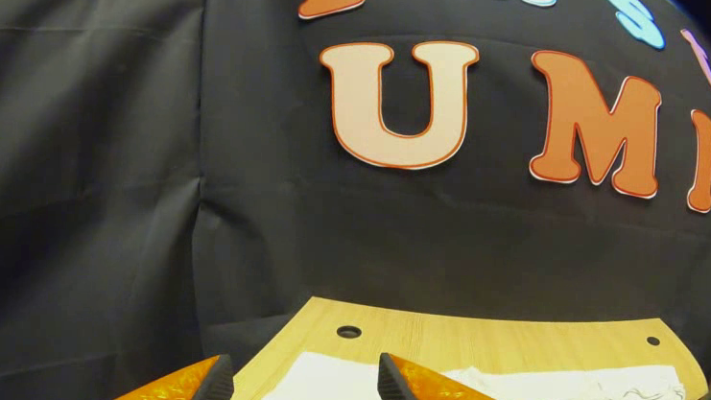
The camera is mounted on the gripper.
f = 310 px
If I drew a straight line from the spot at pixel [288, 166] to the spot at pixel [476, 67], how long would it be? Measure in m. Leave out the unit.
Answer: 0.504
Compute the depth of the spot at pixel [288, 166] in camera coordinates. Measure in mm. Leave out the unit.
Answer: 730
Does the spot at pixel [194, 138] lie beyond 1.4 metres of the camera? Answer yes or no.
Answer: No
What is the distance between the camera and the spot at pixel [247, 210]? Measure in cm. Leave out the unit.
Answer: 71.1
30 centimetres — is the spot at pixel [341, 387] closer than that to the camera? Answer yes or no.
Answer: No
